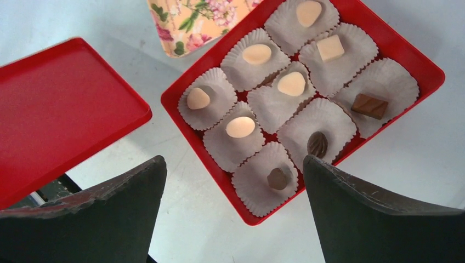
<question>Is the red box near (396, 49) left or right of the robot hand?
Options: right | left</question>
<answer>right</answer>
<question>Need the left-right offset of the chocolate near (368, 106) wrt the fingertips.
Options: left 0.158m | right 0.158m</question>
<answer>right 0.158m</answer>
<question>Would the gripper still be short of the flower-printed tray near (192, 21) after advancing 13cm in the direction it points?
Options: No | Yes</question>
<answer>Yes</answer>
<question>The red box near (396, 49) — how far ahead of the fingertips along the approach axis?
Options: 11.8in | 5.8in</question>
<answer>5.8in</answer>
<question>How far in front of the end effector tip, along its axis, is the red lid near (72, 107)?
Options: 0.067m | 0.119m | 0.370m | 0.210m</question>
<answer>0.119m</answer>
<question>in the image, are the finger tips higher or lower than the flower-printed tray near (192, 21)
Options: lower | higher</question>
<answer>lower</answer>
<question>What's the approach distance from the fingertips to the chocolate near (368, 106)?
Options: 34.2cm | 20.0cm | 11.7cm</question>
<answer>11.7cm</answer>
